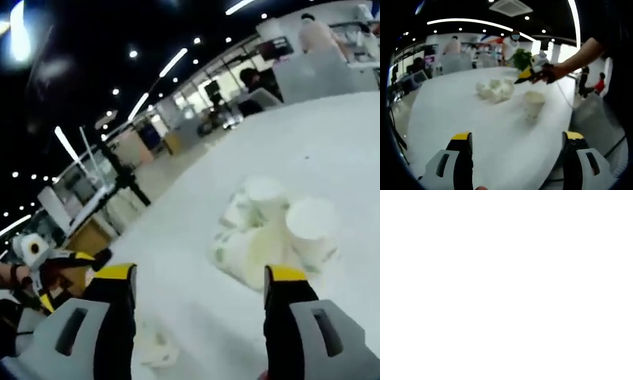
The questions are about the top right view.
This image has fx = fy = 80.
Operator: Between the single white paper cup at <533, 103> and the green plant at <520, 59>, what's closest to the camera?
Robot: single white paper cup
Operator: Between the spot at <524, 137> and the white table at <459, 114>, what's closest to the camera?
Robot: spot at <524, 137>
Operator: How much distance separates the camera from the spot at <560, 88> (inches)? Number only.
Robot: 28.2
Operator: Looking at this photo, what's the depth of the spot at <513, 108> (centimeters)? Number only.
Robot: 34.6
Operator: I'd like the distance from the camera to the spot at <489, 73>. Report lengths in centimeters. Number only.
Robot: 85.9
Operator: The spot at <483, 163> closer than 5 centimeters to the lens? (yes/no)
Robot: no
